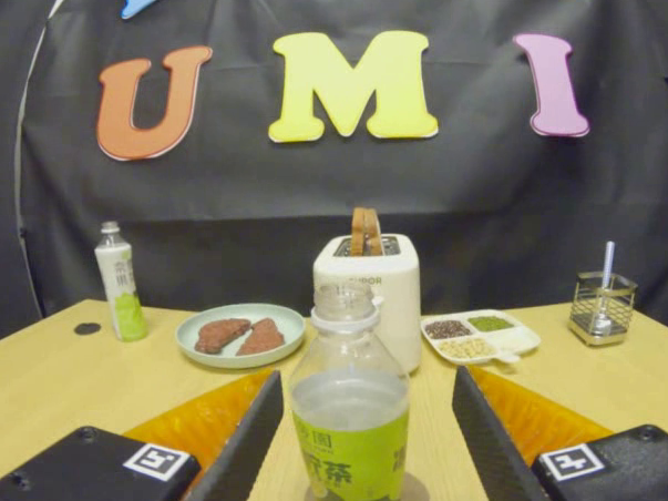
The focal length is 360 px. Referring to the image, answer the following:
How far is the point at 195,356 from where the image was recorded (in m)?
0.425

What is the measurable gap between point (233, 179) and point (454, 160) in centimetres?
44.1

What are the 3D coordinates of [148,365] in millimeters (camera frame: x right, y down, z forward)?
(-260, 183, 422)

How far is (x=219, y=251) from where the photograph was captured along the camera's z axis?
0.699 m

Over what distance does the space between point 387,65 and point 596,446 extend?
2.522ft

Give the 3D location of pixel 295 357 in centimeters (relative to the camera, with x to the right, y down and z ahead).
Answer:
(-5.4, 16.2, 45.4)

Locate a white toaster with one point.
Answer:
[379,279]

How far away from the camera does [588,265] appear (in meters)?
0.655

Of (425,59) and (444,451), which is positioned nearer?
(444,451)

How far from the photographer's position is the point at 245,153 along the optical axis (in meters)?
0.676

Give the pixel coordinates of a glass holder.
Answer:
(604, 308)

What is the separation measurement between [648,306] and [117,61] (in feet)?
5.156

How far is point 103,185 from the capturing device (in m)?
0.691

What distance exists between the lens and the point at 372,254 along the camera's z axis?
0.410m

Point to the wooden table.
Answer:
(651, 390)

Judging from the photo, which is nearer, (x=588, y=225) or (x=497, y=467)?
(x=497, y=467)

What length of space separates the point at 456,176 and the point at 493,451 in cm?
64.4

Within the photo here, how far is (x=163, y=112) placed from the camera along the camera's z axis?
67.2 cm

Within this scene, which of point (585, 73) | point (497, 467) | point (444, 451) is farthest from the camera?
point (585, 73)

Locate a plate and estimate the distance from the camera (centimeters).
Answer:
(295, 318), 55.2 centimeters

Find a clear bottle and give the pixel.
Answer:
(350, 423)

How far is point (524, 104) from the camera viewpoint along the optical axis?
61.9cm
